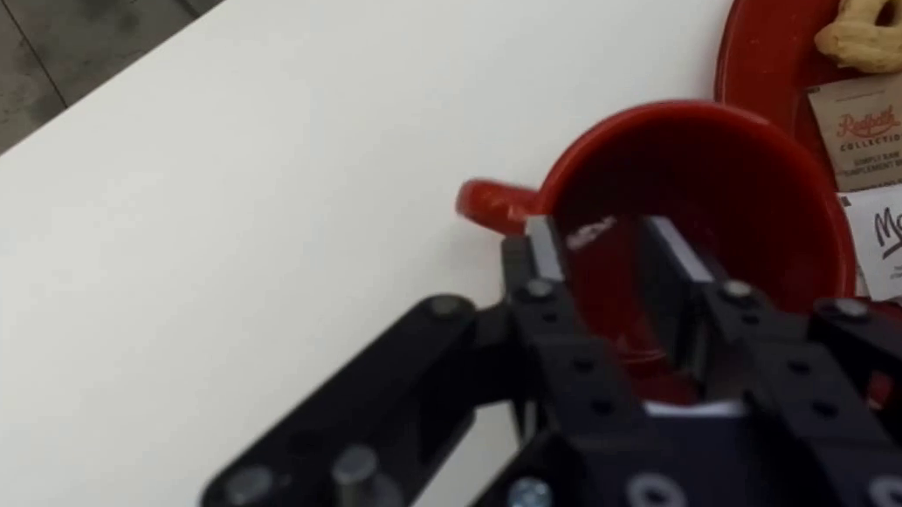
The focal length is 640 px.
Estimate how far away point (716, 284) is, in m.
0.134
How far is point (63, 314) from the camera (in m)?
0.256
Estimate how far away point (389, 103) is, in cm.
27.3
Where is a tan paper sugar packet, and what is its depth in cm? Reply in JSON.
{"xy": [867, 111], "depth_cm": 26.5}
